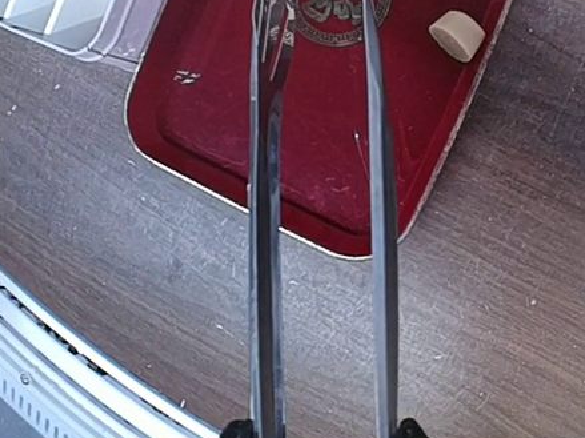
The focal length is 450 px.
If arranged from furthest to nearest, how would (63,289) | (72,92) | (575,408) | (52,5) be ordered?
(63,289), (72,92), (52,5), (575,408)

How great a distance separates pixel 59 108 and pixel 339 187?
199 millimetres

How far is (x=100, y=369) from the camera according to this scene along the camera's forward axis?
297 millimetres

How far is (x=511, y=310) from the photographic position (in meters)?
0.212

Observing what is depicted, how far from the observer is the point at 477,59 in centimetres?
18.5

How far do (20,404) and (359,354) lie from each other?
30.9 centimetres

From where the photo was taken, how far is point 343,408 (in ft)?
0.809

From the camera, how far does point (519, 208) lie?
0.670ft

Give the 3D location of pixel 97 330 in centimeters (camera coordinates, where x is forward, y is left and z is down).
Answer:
(29.1, 13.6, 7.9)

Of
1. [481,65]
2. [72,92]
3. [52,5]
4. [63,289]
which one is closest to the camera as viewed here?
[481,65]

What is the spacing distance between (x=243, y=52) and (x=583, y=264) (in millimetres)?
211

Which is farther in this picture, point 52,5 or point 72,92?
point 72,92

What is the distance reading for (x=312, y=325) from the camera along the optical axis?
0.801 feet

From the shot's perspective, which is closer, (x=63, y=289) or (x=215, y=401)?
(x=215, y=401)

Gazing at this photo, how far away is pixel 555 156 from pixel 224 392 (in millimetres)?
232

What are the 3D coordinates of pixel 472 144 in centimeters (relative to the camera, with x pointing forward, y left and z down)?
(20.7, -8.8, -3.6)

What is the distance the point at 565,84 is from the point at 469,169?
0.220 ft

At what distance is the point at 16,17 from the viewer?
223mm

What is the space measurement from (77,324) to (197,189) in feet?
0.473

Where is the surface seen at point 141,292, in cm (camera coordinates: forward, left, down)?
(27.4, 9.5, 4.7)

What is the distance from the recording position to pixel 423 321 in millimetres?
226

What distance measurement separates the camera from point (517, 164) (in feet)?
0.661

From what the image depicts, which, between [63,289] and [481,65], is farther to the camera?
[63,289]
